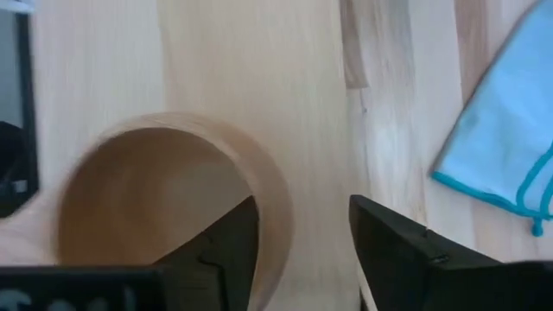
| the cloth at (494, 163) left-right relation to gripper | Right |
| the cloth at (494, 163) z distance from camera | 263 mm |
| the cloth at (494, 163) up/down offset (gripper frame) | 42 mm down |
